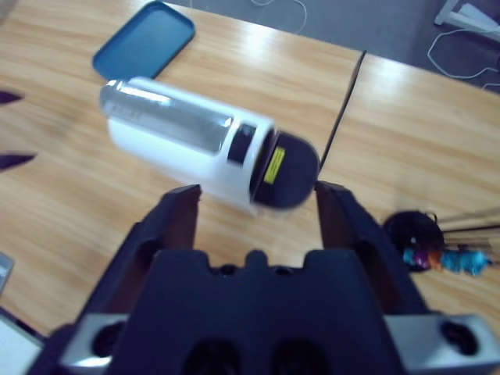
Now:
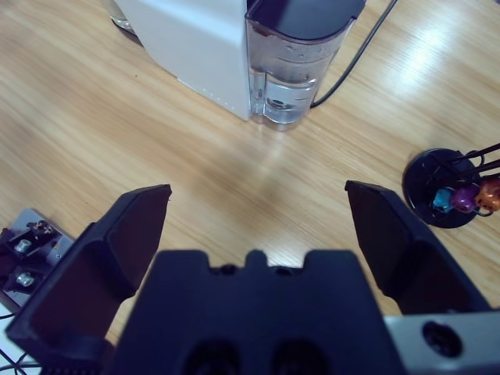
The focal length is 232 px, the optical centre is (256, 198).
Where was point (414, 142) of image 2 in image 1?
[382, 209]
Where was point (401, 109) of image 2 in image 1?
[367, 185]
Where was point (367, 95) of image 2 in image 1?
[340, 179]
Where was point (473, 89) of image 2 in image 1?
[421, 155]
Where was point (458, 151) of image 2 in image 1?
[418, 212]
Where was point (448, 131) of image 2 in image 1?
[407, 194]
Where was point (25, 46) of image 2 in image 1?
[78, 186]
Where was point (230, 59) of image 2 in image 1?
[242, 205]
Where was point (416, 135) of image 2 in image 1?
[382, 202]
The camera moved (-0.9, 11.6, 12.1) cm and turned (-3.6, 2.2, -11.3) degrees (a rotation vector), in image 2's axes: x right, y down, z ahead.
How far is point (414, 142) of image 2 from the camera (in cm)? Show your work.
Same point in image 1: (382, 209)
Lens distortion: small
With the camera's turn undone = (382, 209) rotated by (3.6, -2.2, 11.3) degrees = (367, 217)
Shift in y = 217 − 142 = 75 px
Pixels from centre = 217 − 198 = 19 px
Depth = (focal length × move down − pixels from centre × move ahead) / shift = (232 × 11.6 − 19 × 12.1) / 75 = (2691.2 − 229.9) / 75 = 2461.3 / 75 = 32.8 cm
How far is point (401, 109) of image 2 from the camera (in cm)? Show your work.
Same point in image 1: (367, 185)
Lens distortion: small
With the camera's turn undone = (367, 185) rotated by (3.6, -2.2, 11.3) degrees = (358, 192)
Shift in y = 192 − 109 = 83 px
Pixels from centre = 192 − 198 = -6 px
Depth = (focal length × move down − pixels from centre × move ahead) / shift = (232 × 11.6 − (-6) × 12.1) / 83 = (2691.2 − (-72.6)) / 83 = 2763.8 / 83 = 33.3 cm
